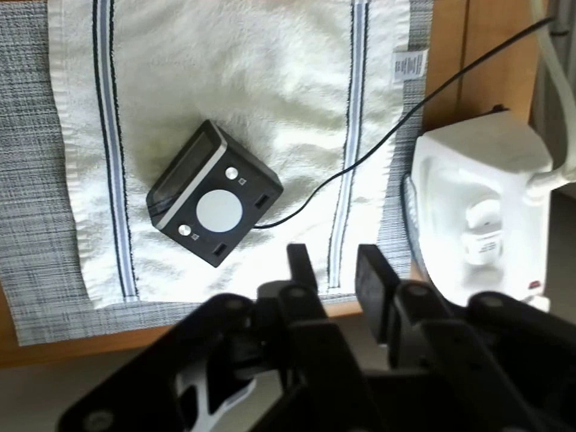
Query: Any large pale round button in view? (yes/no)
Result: yes
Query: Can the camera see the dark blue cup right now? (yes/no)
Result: no
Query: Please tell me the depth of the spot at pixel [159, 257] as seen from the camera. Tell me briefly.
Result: Estimated at 45 cm.
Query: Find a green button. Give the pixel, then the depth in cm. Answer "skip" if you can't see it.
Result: skip
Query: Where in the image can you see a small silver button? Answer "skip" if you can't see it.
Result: [232, 173]
